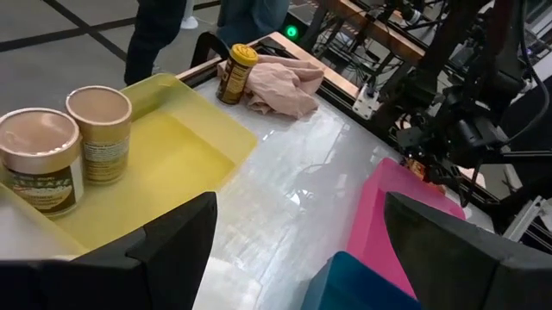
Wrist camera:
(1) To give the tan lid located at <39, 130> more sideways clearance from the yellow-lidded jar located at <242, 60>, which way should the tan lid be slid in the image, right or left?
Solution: Left
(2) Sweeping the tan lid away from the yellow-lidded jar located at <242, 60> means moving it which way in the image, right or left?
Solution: Left
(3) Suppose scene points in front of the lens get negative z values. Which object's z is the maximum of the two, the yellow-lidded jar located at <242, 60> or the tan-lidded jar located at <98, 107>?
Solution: The tan-lidded jar
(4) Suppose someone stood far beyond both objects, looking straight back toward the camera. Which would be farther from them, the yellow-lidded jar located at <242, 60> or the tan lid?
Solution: The tan lid
